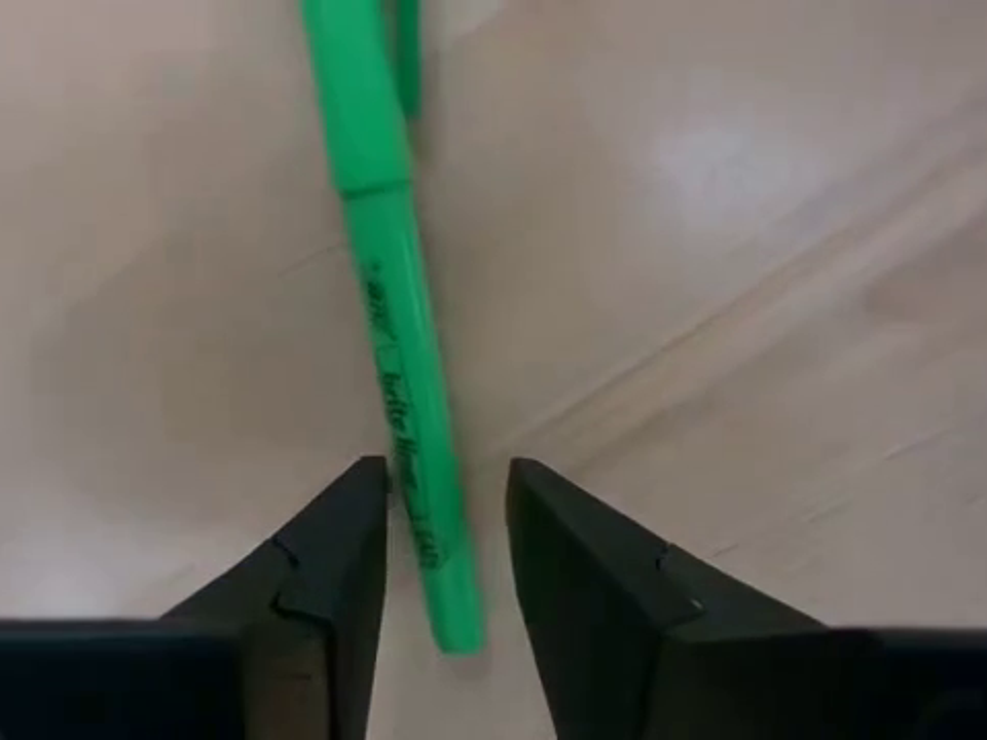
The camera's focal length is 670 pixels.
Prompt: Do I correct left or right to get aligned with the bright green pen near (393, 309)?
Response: Left

